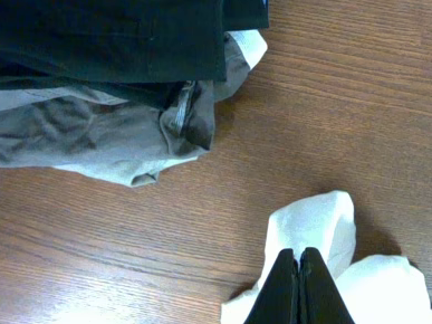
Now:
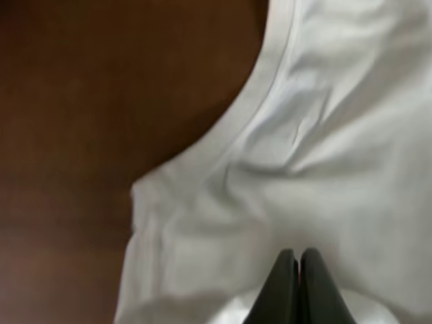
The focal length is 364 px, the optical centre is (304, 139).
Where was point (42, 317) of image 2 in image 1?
out of view
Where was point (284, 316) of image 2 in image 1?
on the gripper
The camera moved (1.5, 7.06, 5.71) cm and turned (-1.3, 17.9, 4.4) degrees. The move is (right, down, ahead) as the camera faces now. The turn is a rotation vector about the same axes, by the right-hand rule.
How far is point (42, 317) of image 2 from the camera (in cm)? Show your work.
Match in image 1: out of view, so can't triangulate
Depth by eye ≈ 20.8 cm
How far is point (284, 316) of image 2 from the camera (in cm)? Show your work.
Match in image 1: it moves with the camera, so can't triangulate
Depth by eye ≈ 6.2 cm
